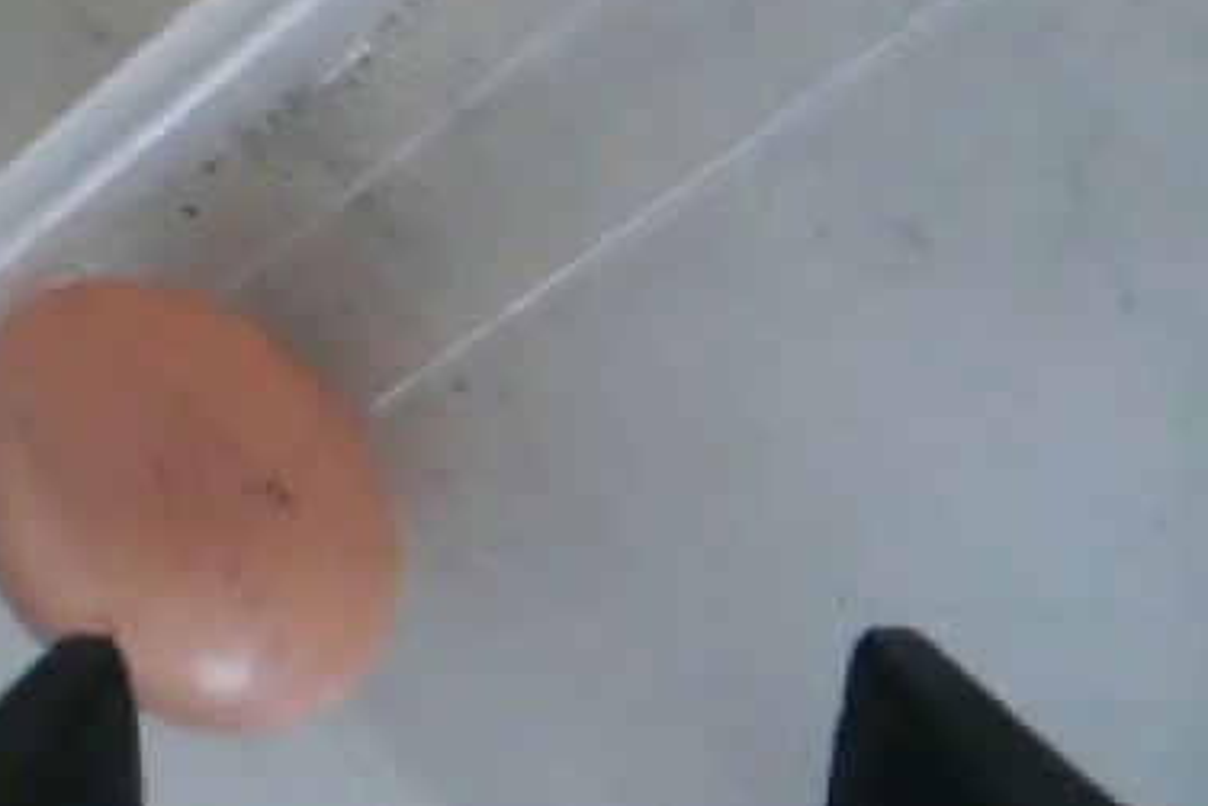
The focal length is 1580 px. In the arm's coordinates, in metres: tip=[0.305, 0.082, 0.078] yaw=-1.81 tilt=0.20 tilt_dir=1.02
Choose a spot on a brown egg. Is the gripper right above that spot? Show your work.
Brown egg: at (171, 489)
Spot straight below the gripper: (602, 393)
Gap right in the picture: about -0.041 m
Gap up in the picture: about 0.000 m
Picture right, in the arm's axes = (cos(yaw), sin(yaw)) = (cos(-1.81), sin(-1.81)) = (-0.237, -0.972)
Picture up, in the arm's axes = (-sin(yaw), cos(yaw)) = (0.972, -0.237)
Move = gap right * picture right + gap up * picture up = -0.041 * (-0.237, -0.972) + 0.000 * (0.972, -0.237) = (0.010, 0.040) m
Target = tip + move = (0.305, 0.082) + (0.010, 0.040) = (0.315, 0.122) m
Length of the move = sqrt(0.010^2 + 0.040^2) = 0.041 m
Lined up (within 0.02 m)? 0.041 >= 0.02, so no
